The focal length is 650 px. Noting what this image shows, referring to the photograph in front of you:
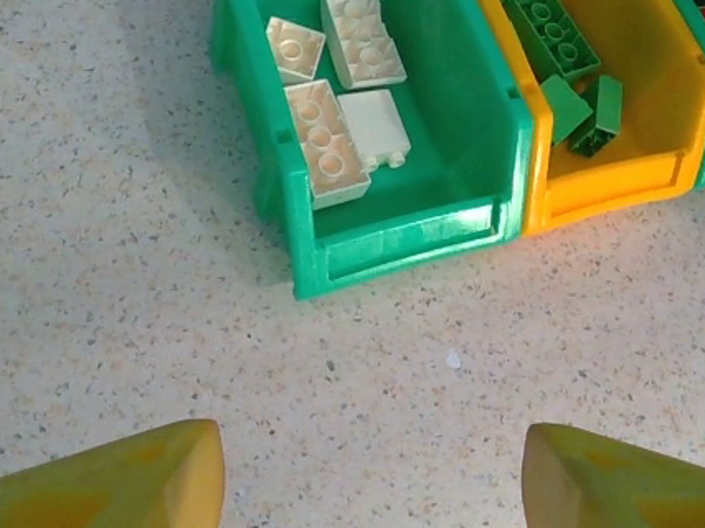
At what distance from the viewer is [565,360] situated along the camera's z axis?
343 mm

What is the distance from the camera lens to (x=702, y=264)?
386 mm

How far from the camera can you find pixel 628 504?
67 mm

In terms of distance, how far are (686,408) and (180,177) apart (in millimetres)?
297

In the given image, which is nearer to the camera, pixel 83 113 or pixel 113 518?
pixel 113 518

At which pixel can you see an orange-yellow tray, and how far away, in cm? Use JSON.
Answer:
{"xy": [611, 180], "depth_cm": 33.5}

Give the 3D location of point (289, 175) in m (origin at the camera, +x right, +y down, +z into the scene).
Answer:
(-0.025, -0.036, 0.257)

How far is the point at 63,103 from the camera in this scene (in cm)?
32.4

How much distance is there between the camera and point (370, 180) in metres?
0.322

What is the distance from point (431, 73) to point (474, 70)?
0.042 metres

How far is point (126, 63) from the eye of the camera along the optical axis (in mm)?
340

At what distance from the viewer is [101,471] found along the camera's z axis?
7.5 cm

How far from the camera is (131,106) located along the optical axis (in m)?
0.332

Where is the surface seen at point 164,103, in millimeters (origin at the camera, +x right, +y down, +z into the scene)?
(-100, -86, 337)

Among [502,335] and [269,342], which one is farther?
[502,335]

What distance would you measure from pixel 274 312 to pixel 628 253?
21.1cm

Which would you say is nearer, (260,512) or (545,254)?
(260,512)

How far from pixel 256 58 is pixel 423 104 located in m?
0.121
